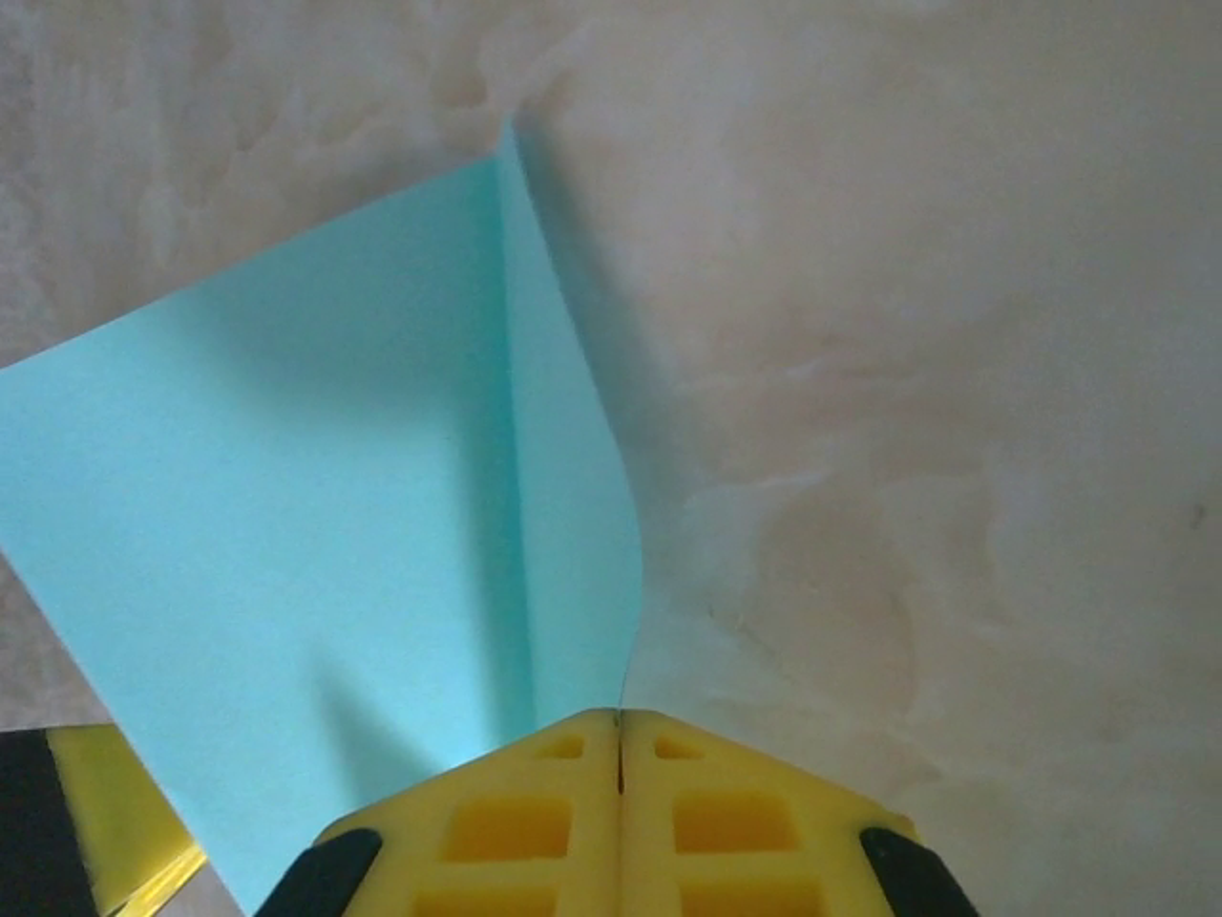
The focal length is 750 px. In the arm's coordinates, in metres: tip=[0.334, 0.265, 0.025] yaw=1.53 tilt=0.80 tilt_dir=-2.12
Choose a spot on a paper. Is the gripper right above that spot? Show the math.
Paper: at (308, 533)
Going straight down, the gripper lands at: (685, 714)
Error right in the picture ≈ -0.052 m
Error up in the picture ≈ 0.023 m
Picture right, in the arm's axes = (cos(yaw), sin(yaw)) = (cos(1.53), sin(1.53)) = (0.041, 0.999)
Picture up, in the arm's axes = (-sin(yaw), cos(yaw)) = (-0.999, 0.041)
Move = error right · picture right + error up · picture up = -0.052 · (0.041, 0.999) + 0.023 · (-0.999, 0.041) = (-0.025, -0.051) m
Target = tip + move = (0.334, 0.265) + (-0.025, -0.051) = (0.309, 0.214) m
Length of the move = √((-0.025)² + (-0.051)²) = 0.057 m
Lined up (within 0.02 m)? 0.057 ≥ 0.02, so no
